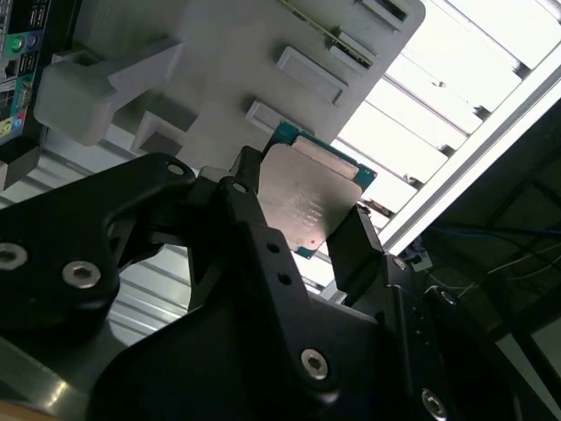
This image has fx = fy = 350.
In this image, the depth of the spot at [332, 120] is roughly 293 millimetres.
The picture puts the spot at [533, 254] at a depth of 1342 millimetres.
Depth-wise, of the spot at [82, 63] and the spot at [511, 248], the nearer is the spot at [82, 63].
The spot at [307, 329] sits 67 millimetres from the camera.
